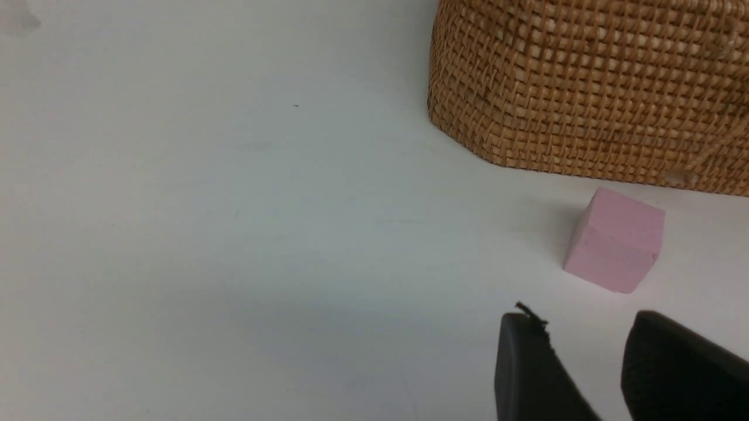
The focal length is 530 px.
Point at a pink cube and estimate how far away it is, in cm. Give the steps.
Position in the image: (617, 238)
Edges: (600, 285), (633, 199)
Apparent size = √((633 − 600)² + (285 − 199)²) = 92 px
Real size ≈ 4.6 cm
Distance = focal length × real size / apparent size = 530 × 4.6 / 92 = 26.5 cm
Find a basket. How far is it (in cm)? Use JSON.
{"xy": [588, 88], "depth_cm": 28.5}
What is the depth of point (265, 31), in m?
0.401
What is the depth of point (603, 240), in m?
0.252
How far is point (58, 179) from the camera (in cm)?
26.7
